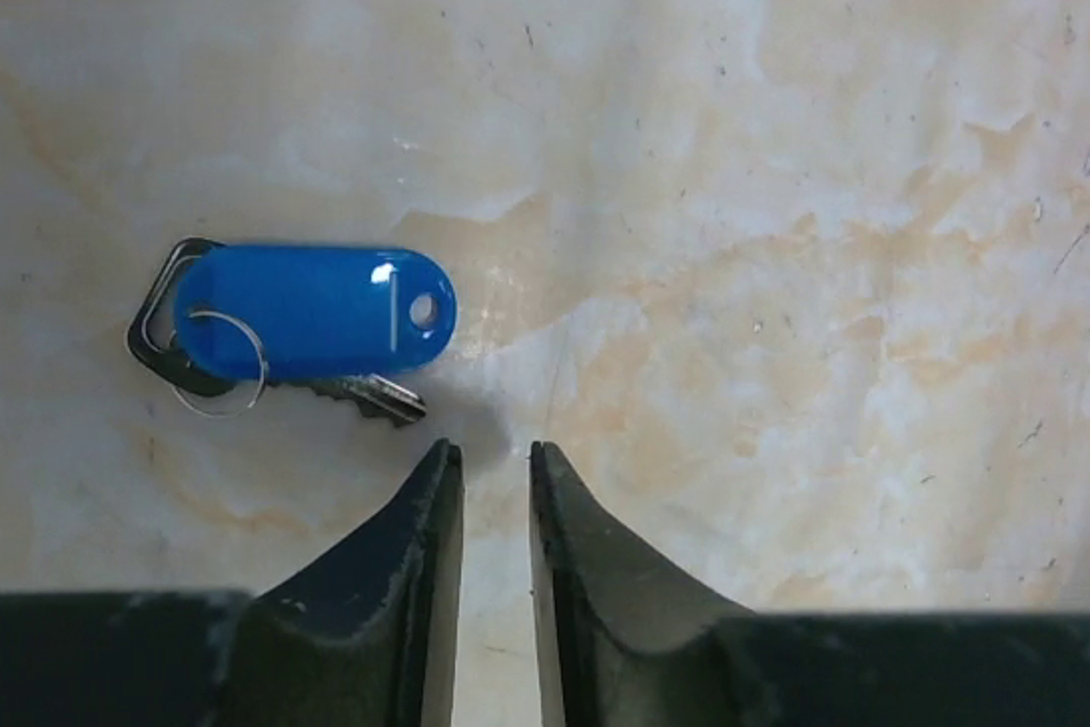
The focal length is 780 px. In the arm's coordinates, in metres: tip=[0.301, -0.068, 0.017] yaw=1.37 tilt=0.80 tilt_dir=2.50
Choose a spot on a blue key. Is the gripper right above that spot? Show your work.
Blue key: pixel (332, 312)
Where the gripper would land: (480, 452)
Offset right in the image ≈ -0.030 m
Offset up in the image ≈ 0.030 m
Image right, in the arm's axes = (cos(yaw), sin(yaw)) = (cos(1.37), sin(1.37)) = (0.199, 0.980)
Image up, in the arm's axes = (-sin(yaw), cos(yaw)) = (-0.980, 0.199)
Move = offset right × image right + offset up × image up = -0.030 × (0.199, 0.980) + 0.030 × (-0.980, 0.199) = (-0.035, -0.023) m
Goal = tip + move = (0.301, -0.068) + (-0.035, -0.023) = (0.266, -0.091) m
Length of the move = √((-0.035)² + (-0.023)²) = 0.042 m
Lined up (within 0.02 m)? 0.042 ≥ 0.02, so no
